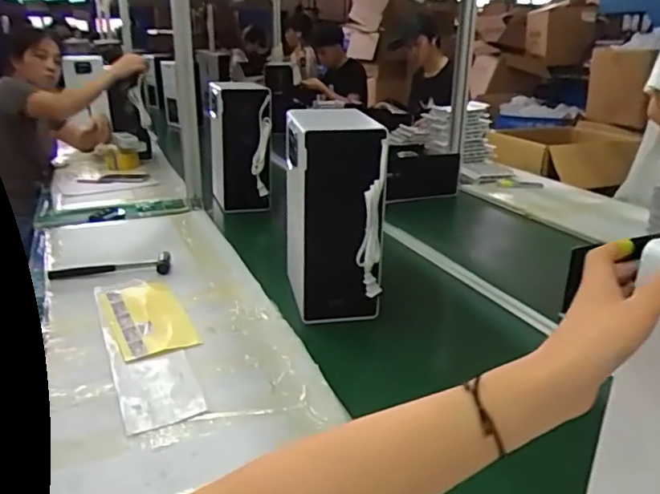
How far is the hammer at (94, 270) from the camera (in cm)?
119.8
